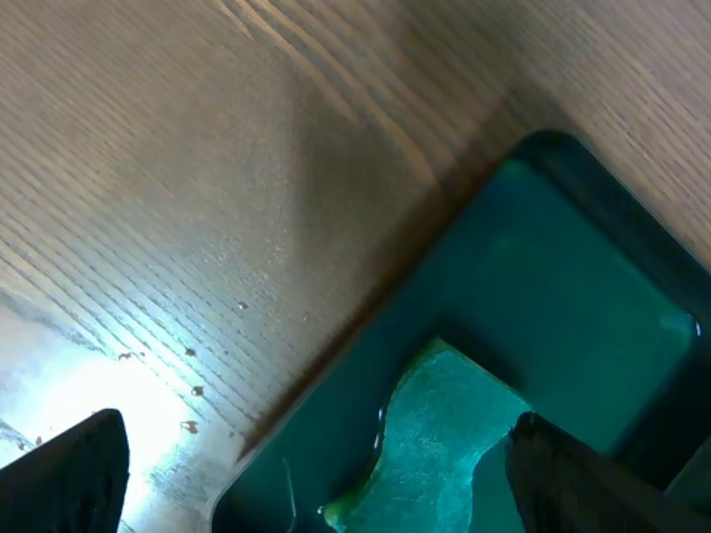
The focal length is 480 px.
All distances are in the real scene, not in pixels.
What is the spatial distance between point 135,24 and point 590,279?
295mm

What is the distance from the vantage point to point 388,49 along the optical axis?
27.2 cm

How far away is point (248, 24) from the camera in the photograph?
25.6cm

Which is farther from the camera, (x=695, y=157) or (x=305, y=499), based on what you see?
(x=695, y=157)

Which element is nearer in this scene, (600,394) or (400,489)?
(400,489)

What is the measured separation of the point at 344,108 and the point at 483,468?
0.224m

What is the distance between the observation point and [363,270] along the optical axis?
273 mm

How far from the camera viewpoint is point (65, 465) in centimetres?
6.9

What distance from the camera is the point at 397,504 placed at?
253 mm

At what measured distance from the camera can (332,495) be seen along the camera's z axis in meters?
0.272

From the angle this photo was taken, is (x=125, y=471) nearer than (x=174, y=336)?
Yes

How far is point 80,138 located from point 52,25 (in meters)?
0.060

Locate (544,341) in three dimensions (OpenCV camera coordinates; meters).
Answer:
(0.111, 0.045, 0.295)

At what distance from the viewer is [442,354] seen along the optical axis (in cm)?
25.6

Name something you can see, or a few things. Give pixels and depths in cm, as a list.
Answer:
- sponge (442,431): 25.7 cm

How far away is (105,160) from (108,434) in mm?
202

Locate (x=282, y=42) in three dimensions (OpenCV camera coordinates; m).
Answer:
(-0.040, -0.123, 0.260)

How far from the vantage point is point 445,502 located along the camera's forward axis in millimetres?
257
